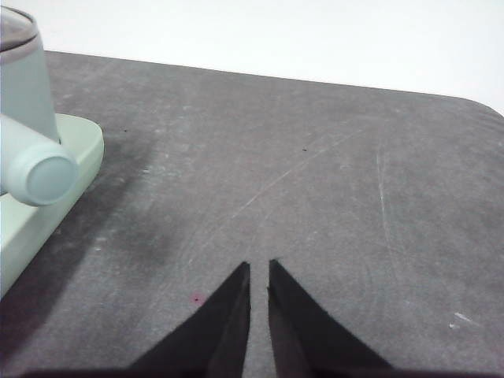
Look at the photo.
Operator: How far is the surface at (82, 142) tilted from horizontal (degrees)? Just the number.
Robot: 8
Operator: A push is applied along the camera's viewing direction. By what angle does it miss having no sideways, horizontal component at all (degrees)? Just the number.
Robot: 55
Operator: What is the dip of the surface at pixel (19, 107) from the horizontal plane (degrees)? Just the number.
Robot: 90
